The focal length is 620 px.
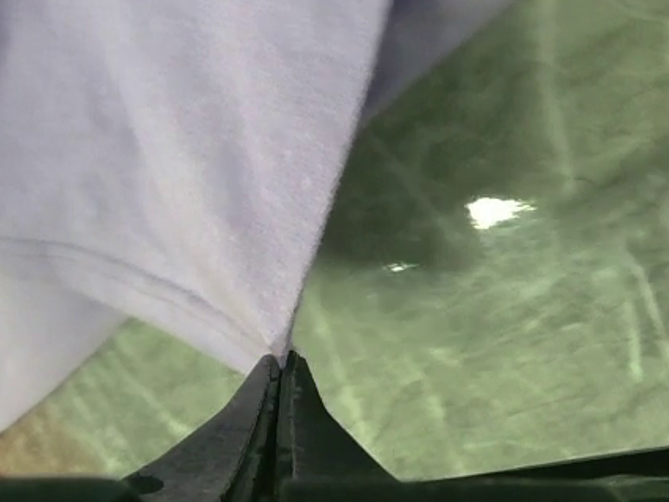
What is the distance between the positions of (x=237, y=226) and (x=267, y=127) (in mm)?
32

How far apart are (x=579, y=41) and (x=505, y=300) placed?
0.070m

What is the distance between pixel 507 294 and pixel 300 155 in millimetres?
68

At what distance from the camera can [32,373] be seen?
1.196 feet

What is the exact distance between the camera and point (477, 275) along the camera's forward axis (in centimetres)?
17.5

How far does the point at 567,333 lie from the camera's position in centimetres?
16.9

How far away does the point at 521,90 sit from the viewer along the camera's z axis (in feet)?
0.471

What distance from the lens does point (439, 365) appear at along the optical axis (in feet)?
0.652

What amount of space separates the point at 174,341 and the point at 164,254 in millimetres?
73

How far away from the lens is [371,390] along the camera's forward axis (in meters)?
0.222

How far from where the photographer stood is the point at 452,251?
0.572 feet

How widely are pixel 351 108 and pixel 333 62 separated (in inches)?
0.44

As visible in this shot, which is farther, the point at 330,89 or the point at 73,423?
the point at 73,423

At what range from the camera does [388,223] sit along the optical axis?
180mm

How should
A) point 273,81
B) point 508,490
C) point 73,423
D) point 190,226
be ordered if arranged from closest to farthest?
point 508,490 → point 273,81 → point 190,226 → point 73,423

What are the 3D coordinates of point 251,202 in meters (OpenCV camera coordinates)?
(-0.024, -0.013, 0.176)

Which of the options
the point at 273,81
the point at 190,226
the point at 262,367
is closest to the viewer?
the point at 262,367

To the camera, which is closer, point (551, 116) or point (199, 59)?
point (551, 116)

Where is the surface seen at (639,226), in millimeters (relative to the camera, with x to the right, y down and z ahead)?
(70, -5, 146)

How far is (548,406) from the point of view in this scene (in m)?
0.185

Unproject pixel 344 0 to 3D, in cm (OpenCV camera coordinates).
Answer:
(0.2, -5.6, 14.2)

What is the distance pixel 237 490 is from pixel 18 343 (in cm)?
33.0

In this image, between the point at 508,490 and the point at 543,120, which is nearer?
the point at 508,490
